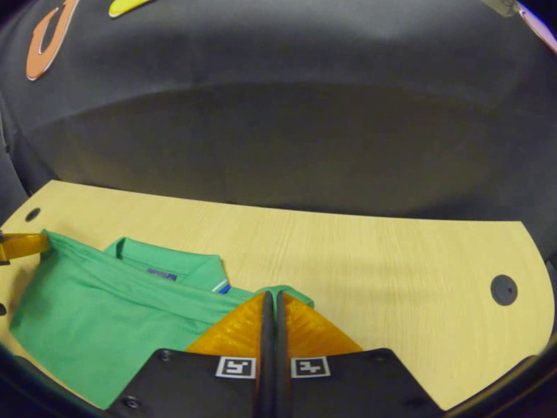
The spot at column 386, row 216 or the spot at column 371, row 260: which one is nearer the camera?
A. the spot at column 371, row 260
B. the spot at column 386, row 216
A.
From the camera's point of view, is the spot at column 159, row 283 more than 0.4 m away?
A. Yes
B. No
B.
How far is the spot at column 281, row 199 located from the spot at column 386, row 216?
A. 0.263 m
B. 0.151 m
B.
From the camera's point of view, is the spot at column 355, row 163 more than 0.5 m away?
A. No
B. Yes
A.
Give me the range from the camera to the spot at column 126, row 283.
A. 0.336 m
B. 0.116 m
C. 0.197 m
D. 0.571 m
C.
